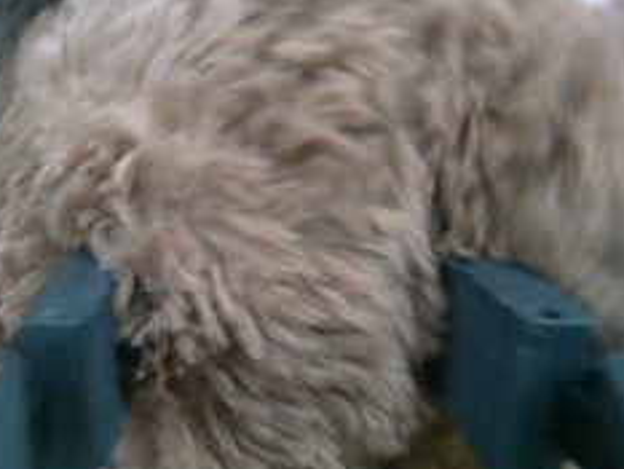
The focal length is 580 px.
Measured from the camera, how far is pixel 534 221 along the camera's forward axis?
9.1cm

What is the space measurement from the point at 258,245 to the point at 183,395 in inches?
0.92

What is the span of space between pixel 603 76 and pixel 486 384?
1.84 inches

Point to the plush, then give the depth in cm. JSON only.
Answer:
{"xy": [263, 151], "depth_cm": 8.4}

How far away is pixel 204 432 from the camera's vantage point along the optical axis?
0.08 metres

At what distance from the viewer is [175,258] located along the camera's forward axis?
0.257 ft

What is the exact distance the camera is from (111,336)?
0.247 feet

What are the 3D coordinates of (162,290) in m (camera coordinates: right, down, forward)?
(-0.021, 0.008, 0.078)

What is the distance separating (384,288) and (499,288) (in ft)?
0.05

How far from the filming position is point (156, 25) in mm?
89

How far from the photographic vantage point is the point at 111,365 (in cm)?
7.5

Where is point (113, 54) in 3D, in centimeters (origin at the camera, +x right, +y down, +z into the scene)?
(-3.1, -2.9, 8.9)

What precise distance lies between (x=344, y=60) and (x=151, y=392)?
0.180ft

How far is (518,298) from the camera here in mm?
82

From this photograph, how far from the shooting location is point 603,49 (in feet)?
0.29
